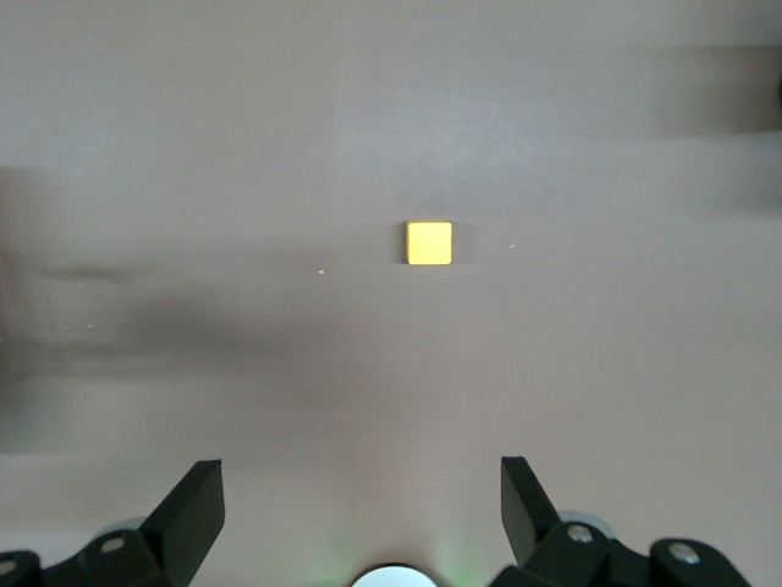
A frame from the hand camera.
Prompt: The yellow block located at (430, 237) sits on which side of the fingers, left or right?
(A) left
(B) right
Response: (B)

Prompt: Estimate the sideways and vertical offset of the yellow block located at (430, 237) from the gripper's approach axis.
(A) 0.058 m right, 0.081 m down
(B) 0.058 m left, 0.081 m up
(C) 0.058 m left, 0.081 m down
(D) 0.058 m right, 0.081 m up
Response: (D)

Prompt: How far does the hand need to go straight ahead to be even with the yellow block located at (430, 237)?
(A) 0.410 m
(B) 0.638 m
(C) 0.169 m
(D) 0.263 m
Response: (A)

